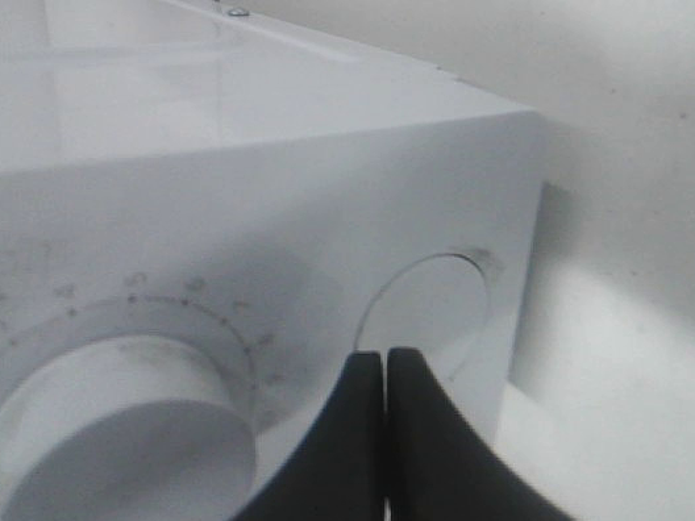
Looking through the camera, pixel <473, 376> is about 5.9 in away.
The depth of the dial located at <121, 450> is 3.7 in.
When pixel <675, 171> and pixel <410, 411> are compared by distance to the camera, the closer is pixel <410, 411>.
